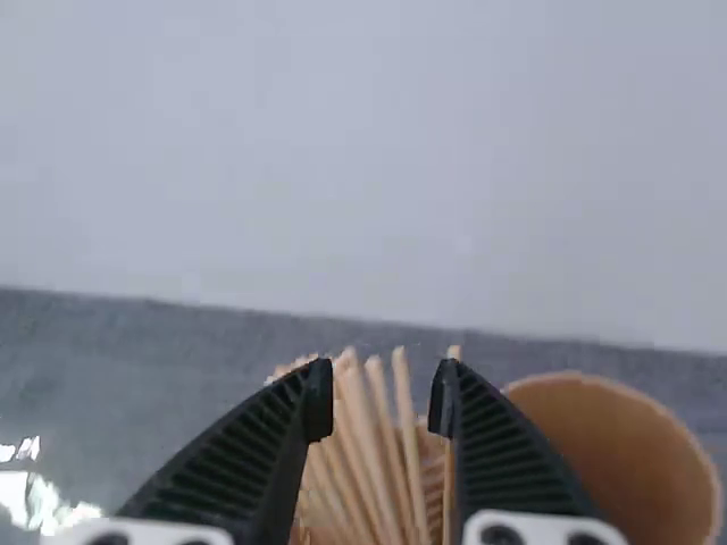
far object the point at 323,21 vs the point at 619,304:
the point at 619,304
far object the point at 660,220 vs the point at 273,301:
the point at 273,301
far object the point at 640,53 vs the point at 633,296:
the point at 633,296
the point at 130,379 / the point at 273,301 distance:
0.14 meters
